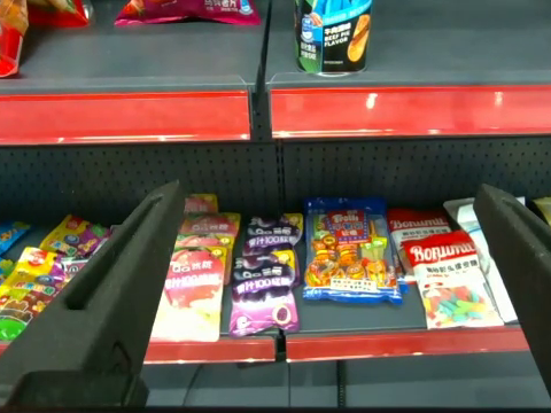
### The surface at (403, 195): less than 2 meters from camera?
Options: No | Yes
Yes

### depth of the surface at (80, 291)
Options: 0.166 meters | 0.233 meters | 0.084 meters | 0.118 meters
0.084 meters

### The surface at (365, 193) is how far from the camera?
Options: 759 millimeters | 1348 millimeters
759 millimeters

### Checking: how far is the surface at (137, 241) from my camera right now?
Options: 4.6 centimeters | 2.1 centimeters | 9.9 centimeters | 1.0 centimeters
9.9 centimeters

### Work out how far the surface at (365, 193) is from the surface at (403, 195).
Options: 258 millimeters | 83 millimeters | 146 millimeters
83 millimeters

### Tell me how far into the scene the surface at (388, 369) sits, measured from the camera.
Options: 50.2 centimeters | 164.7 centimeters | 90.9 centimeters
90.9 centimeters

